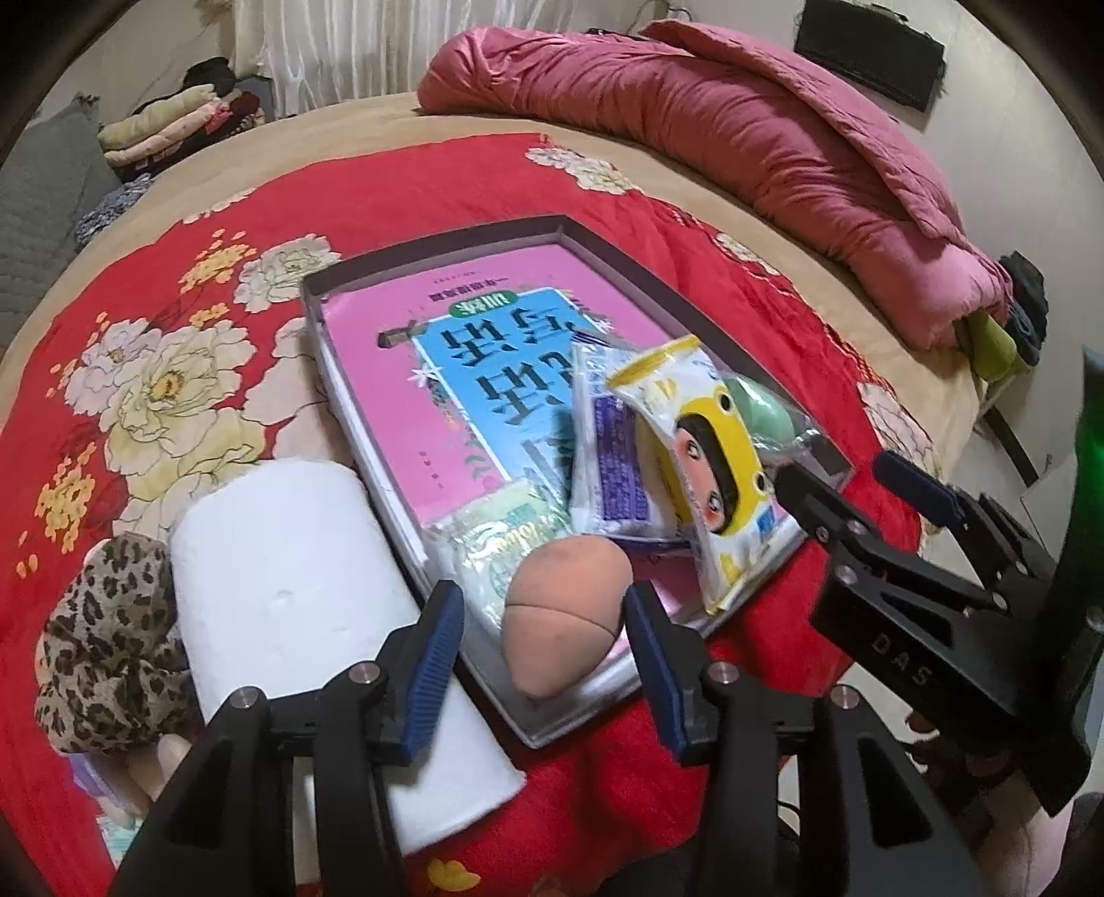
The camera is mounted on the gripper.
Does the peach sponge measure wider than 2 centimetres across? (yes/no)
Yes
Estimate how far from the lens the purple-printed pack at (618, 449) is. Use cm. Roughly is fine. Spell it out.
Seventeen centimetres
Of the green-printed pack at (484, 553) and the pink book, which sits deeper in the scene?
The pink book
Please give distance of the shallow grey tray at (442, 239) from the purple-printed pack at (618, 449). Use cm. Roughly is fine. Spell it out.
Twenty-three centimetres
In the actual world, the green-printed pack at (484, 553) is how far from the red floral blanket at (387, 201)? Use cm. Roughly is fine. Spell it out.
Forty-three centimetres
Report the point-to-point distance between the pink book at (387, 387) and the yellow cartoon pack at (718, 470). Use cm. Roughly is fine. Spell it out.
Eighteen centimetres
